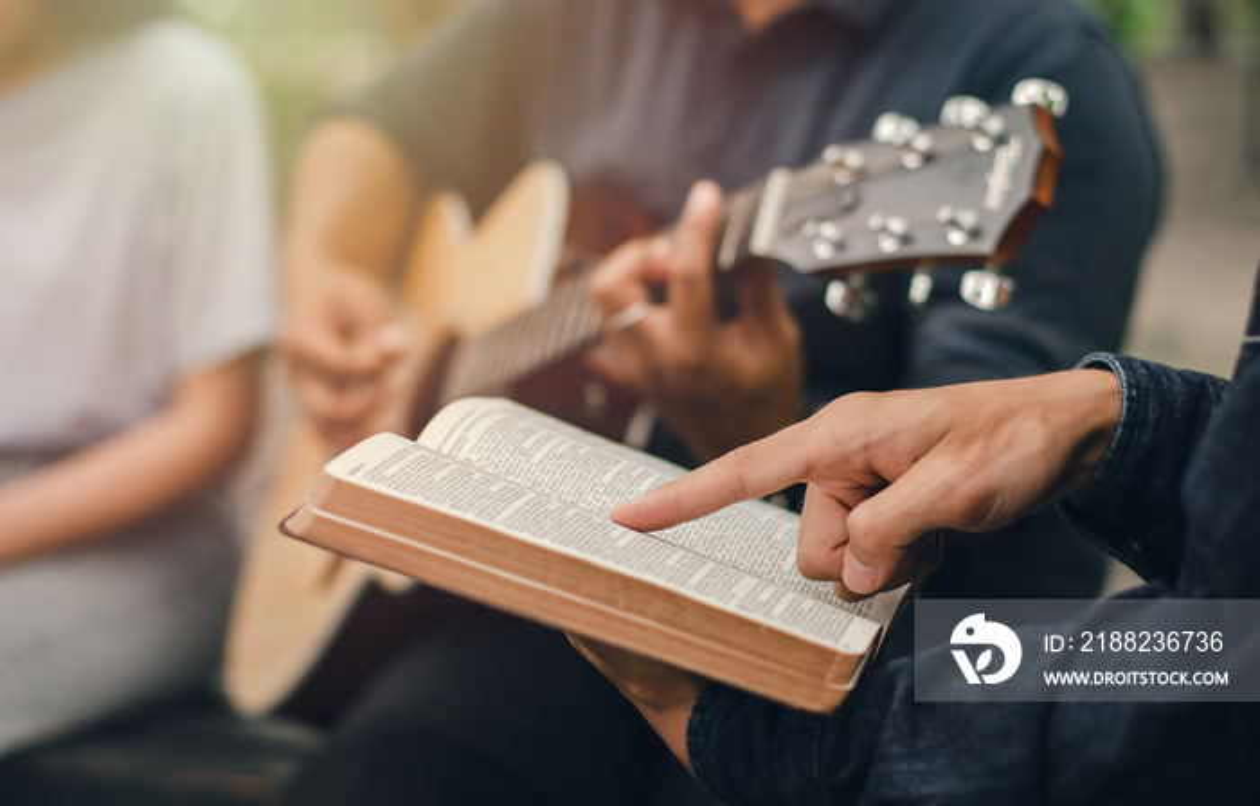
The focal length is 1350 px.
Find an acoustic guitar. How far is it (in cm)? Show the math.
Position in the image: (549, 324)
Opposite edges: (233, 612), (1053, 87)
Size in pixels = √((1053 - 233)² + (612 - 87)²) = 974 px
Physical size ≈ 75.8 cm
Distance from the camera = focal length · physical size / size in pixels = 1350 · 75.8 / 974 = 105.1 cm
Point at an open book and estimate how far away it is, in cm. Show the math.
Position in the image: (591, 565)
Opposite edges: (332, 463), (872, 646)
Size in pixels = √((872 - 332)² + (646 - 463)²) = 570 px
Physical size ≈ 23.6 cm
Distance from the camera = focal length · physical size / size in pixels = 1350 · 23.6 / 570 = 55.9 cm
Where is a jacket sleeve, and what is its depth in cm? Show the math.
Position in the image: (1145, 465)
Opposite edges: (1125, 564), (1165, 367)
Size in pixels = √((1165 - 1125)² + (564 - 367)²) = 201 px
Physical size ≈ 9.2 cm
Distance from the camera = focal length · physical size / size in pixels = 1350 · 9.2 / 201 = 61.8 cm
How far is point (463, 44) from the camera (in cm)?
128.7
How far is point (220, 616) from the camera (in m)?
1.28
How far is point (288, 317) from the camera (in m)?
1.30
